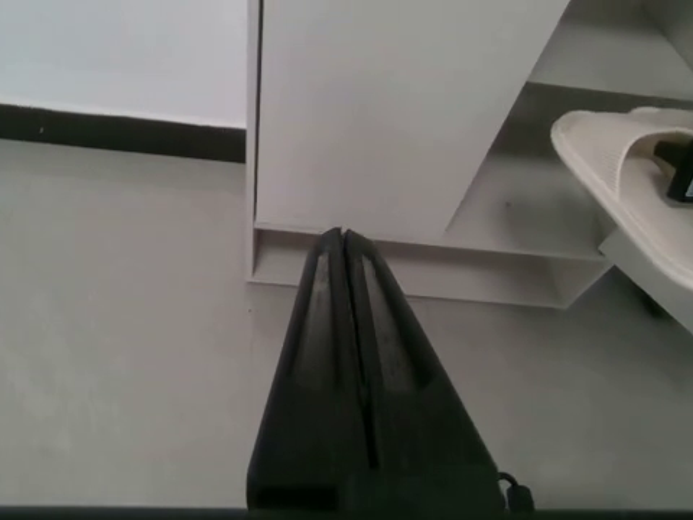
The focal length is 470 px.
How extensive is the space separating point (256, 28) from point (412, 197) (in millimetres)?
236

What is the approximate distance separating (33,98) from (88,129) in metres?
0.081

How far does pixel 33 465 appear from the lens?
45.6 cm

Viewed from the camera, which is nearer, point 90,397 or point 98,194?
point 90,397

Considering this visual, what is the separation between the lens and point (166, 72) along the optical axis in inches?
24.84

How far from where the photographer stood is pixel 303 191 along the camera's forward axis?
49.7 centimetres

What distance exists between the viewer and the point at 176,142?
70.7 centimetres

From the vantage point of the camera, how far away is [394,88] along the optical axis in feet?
1.339

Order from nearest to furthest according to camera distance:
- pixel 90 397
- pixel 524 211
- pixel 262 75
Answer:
pixel 262 75 < pixel 90 397 < pixel 524 211

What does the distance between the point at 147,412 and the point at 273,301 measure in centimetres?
20.8

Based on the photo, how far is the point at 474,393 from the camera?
0.617 m

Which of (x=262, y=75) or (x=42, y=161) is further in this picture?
(x=42, y=161)

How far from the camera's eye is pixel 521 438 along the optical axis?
59.8 cm

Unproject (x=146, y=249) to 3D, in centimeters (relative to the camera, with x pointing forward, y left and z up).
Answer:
(63.1, 27.8, 1.6)

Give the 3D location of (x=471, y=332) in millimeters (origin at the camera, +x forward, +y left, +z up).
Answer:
(670, -170, -100)

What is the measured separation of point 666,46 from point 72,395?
0.746m

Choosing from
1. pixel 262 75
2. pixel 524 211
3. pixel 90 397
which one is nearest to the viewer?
pixel 262 75

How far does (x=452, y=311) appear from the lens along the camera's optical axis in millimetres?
686

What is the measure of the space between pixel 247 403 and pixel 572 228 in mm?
454

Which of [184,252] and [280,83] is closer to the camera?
[280,83]

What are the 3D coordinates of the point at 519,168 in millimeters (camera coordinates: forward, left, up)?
(655, -228, 123)

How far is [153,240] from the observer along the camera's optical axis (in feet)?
2.101

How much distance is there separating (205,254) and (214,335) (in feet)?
0.405
